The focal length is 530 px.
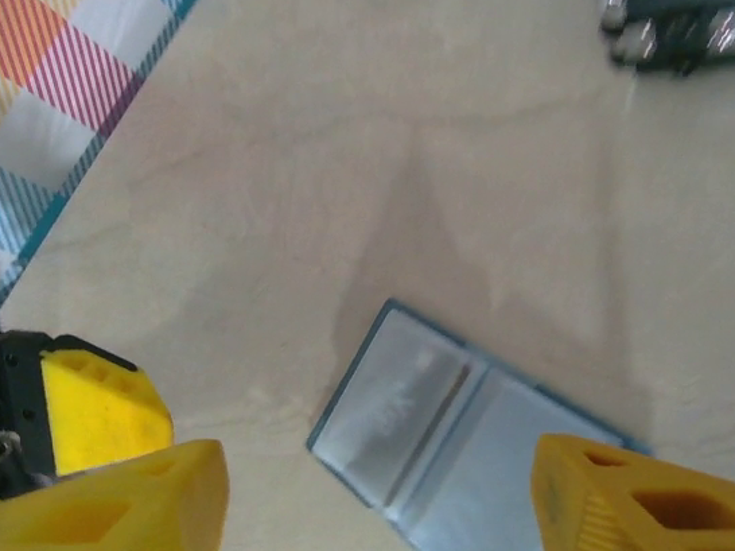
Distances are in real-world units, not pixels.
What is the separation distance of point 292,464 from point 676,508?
0.28m

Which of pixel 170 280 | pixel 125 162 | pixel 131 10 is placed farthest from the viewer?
pixel 131 10

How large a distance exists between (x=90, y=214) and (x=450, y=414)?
0.45 metres

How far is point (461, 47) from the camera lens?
0.36 metres

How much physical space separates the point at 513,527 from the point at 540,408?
0.05 m

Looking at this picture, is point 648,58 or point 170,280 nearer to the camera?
point 648,58

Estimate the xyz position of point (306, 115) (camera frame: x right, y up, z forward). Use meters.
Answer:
(-0.049, 0.129, 0.423)

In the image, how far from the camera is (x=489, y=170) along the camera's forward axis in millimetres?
320

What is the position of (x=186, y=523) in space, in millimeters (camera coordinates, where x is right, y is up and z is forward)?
(-26, -36, 77)

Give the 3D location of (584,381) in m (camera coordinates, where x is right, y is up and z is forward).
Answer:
(0.104, -0.051, 0.253)

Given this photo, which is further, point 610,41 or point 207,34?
point 207,34

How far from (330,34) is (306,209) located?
166 millimetres

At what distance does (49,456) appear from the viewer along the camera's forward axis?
23.1cm

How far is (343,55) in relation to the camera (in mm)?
425

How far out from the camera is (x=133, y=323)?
445mm

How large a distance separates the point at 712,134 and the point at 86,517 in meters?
0.30

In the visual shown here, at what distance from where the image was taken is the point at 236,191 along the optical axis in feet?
1.43

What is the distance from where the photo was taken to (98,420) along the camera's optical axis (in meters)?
0.22

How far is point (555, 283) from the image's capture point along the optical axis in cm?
27.6

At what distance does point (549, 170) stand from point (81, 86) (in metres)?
0.55

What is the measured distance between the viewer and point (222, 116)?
18.98 inches

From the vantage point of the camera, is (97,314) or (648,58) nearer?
(648,58)

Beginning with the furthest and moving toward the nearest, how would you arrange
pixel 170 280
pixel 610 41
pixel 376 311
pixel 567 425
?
1. pixel 170 280
2. pixel 376 311
3. pixel 610 41
4. pixel 567 425
